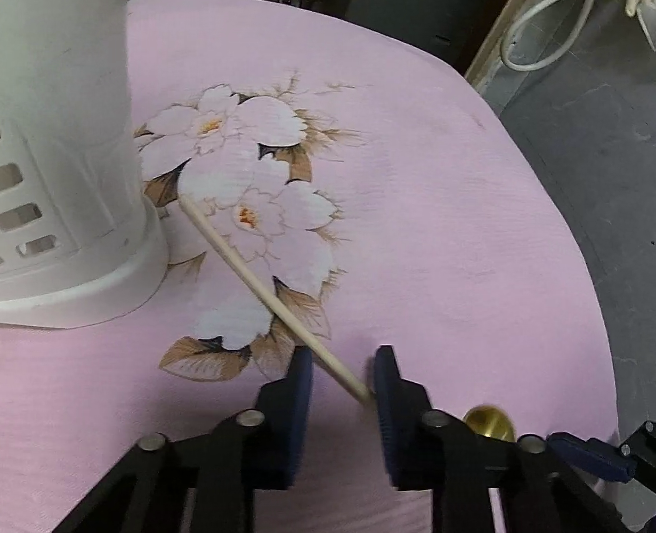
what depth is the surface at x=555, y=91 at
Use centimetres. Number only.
62.0
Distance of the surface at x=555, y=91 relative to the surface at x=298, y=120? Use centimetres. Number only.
83.7
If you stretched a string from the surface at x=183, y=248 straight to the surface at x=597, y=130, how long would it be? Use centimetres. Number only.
84.4
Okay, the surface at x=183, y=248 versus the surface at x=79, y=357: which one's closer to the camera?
surface at x=79, y=357
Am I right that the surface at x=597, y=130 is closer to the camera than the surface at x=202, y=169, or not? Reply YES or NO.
NO.
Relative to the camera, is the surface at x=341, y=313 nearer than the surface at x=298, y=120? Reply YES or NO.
YES.
